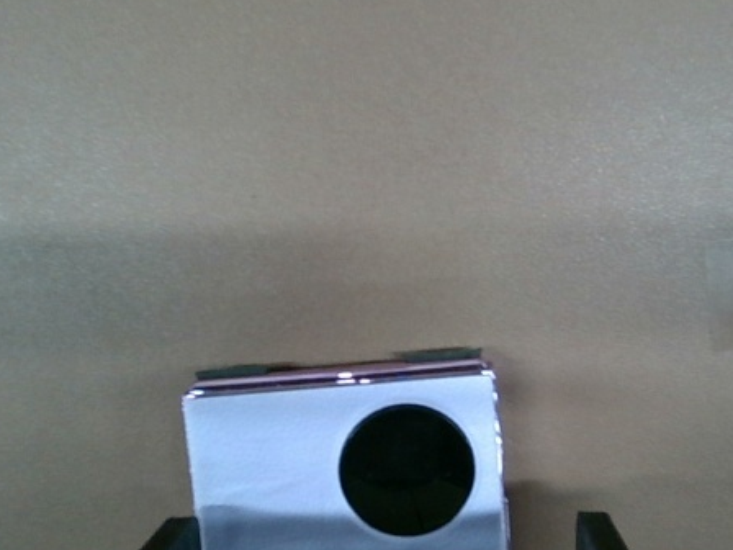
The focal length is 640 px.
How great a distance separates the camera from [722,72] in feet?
0.493

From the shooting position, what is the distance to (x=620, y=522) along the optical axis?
0.529 ft

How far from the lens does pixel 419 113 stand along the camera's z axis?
0.514 feet

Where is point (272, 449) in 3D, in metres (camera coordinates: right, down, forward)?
(-0.022, 0.041, 0.152)

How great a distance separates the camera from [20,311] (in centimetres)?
16.7

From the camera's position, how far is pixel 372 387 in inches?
5.89

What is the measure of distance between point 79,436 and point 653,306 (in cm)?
15.1

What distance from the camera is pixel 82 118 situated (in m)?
0.162

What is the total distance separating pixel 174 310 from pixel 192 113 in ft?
0.160

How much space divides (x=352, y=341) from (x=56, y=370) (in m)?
0.075

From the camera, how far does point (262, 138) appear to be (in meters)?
0.160

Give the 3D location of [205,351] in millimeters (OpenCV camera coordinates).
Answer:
(-40, 19, 165)

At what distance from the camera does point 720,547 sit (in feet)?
0.522

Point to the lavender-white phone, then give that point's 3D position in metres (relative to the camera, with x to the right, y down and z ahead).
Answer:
(349, 532), at (-0.004, 0.062, 0.152)

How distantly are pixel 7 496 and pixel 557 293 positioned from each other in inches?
5.93
